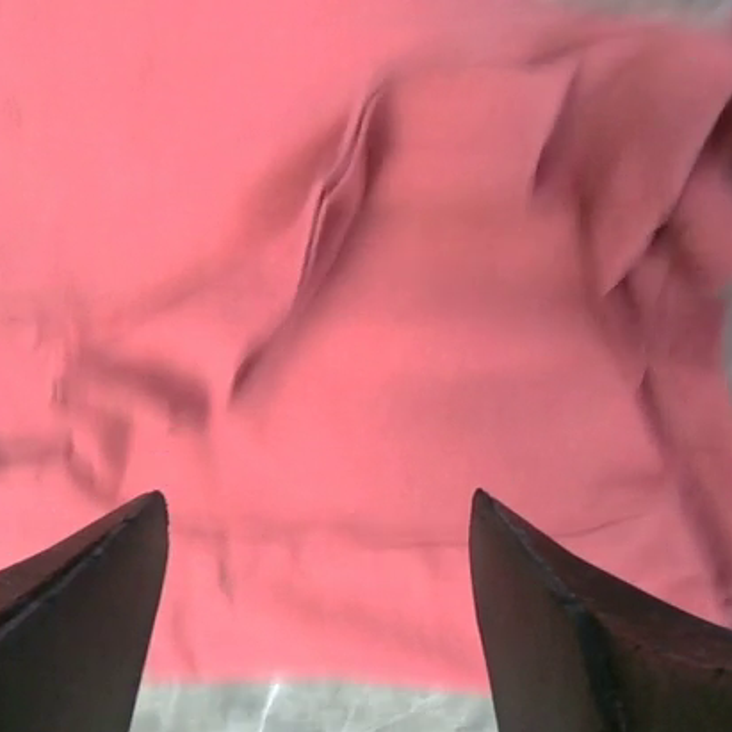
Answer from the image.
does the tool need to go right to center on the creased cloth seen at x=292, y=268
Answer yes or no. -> No.
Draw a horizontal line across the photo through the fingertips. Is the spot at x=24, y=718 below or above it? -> The spot at x=24, y=718 appears below the fingertips in the photo.
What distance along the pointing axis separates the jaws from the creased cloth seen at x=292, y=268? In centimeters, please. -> About 10.8cm, forward only.
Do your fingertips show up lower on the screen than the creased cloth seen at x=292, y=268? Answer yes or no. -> Yes.
